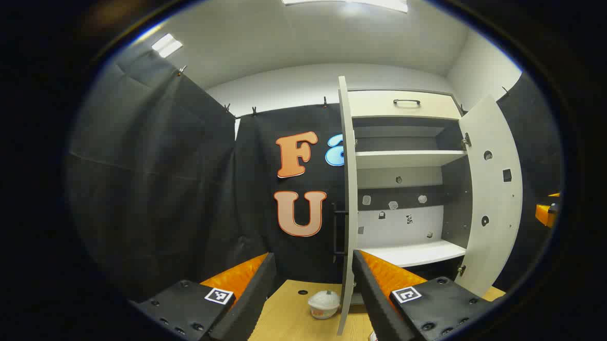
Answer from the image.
From the viewpoint of this photo, the dark handle at pixel (406, 101) is 53.2 cm away.
Taking depth into account, the point at (266, 234) and the dark handle at pixel (406, 101) are 113.7 cm apart.
The point at (270, 183) sits 103.4 cm from the camera.
In the real scene, the point at (188, 219) and the point at (302, 263) are separated by 73.1 cm, point to point.
The nearer to the camera, of the point at (194, 150) and the point at (266, 234), is the point at (194, 150).
The range offset of the point at (292, 167) beyond the point at (188, 219) is 38.1 cm.
The vector from the point at (270, 183) to the point at (292, 167) has a length of 18.5 cm.
The point at (319, 213) is at a depth of 91.1 cm.
